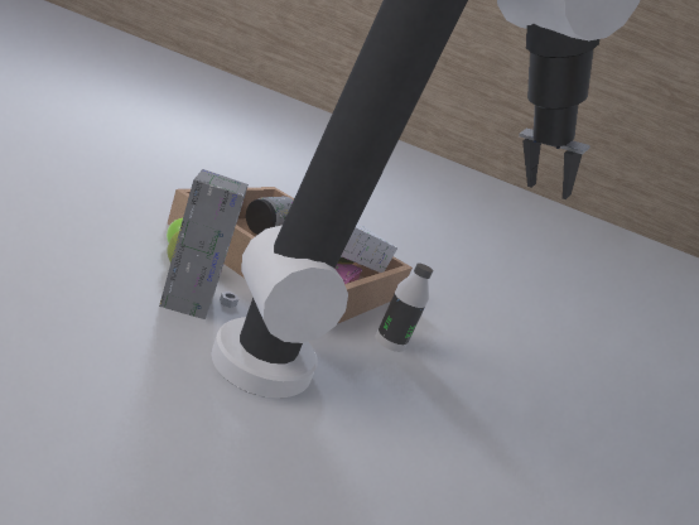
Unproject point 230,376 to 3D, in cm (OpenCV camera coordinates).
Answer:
(-15.3, 14.6, 68.6)

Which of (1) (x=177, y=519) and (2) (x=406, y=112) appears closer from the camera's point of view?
(1) (x=177, y=519)

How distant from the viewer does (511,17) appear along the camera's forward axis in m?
0.660

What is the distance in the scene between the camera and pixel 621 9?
59.2cm

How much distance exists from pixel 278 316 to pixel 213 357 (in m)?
0.129

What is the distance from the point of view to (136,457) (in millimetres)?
536

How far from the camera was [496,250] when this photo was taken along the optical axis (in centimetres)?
183.1

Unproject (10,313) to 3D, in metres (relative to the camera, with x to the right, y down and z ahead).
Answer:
(-0.418, 0.063, 0.656)

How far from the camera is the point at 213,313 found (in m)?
0.826

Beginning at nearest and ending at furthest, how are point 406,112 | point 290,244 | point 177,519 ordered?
1. point 177,519
2. point 406,112
3. point 290,244

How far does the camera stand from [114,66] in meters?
2.305

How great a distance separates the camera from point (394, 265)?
113.1 centimetres

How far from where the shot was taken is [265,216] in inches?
44.75

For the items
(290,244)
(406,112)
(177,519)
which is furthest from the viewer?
(290,244)

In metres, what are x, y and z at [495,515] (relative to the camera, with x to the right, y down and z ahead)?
(0.176, 0.305, 0.654)

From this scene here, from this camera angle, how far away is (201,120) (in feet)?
6.484

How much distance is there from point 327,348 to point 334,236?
0.270 meters

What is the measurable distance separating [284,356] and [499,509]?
326 millimetres

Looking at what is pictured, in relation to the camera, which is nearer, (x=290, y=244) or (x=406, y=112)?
(x=406, y=112)

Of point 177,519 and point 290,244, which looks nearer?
point 177,519

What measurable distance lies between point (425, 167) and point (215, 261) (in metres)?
2.298

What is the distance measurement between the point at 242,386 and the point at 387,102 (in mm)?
389

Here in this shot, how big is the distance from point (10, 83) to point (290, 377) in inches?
54.56
